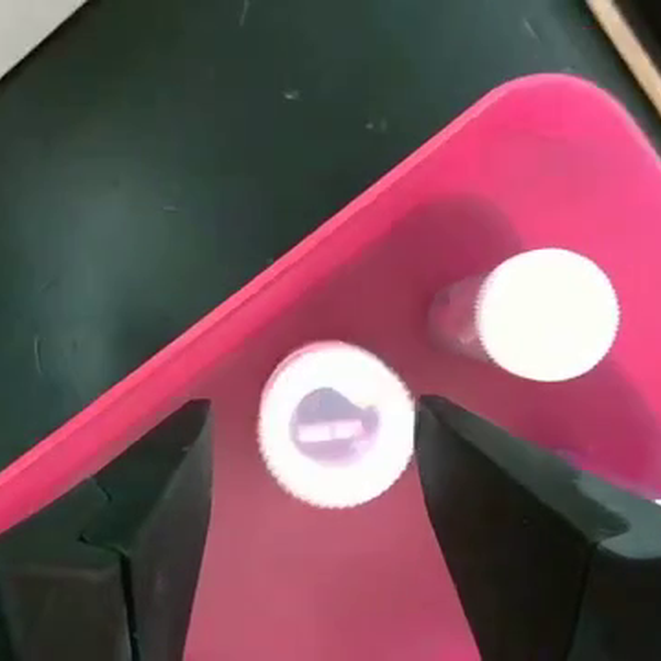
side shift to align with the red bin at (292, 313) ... 0.4 centimetres to the left
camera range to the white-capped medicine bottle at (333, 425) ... 11.3 centimetres
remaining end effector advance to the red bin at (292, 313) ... 6.6 centimetres
